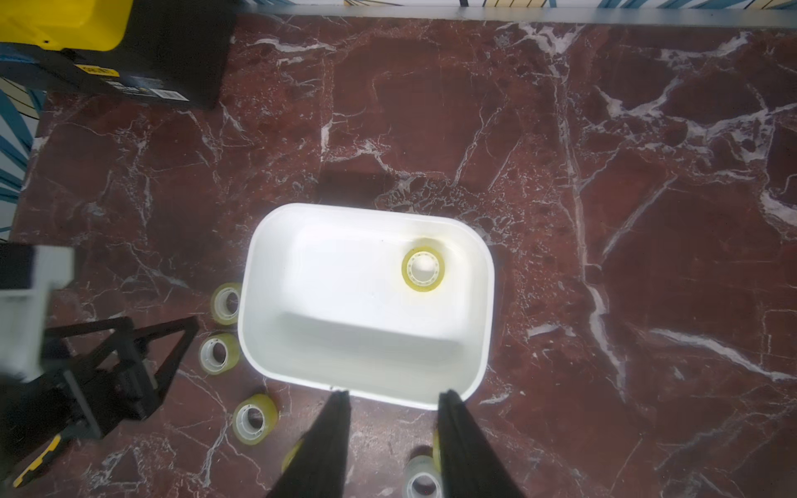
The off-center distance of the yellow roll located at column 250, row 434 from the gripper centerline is 16 cm to the left.
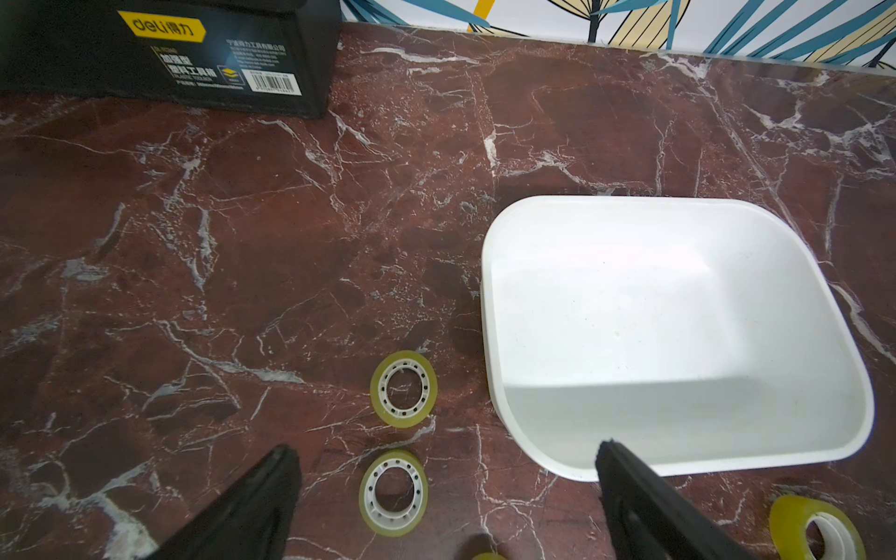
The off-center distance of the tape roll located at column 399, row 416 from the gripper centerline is 3 cm to the left.
